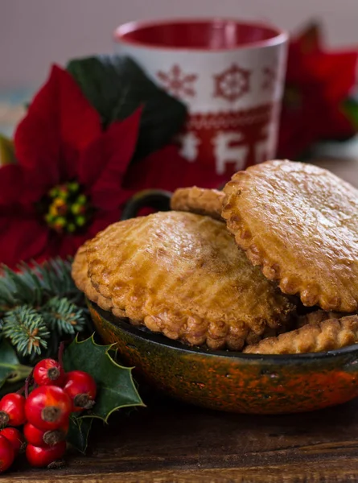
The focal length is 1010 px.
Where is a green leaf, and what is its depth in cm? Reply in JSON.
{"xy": [127, 97], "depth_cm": 52.6}
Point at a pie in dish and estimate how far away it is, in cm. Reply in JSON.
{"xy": [180, 280], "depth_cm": 36.8}
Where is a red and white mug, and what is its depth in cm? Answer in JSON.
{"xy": [216, 84], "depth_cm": 53.3}
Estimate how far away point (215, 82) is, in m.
0.532
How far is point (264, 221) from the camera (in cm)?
36.5
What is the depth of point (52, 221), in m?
0.477
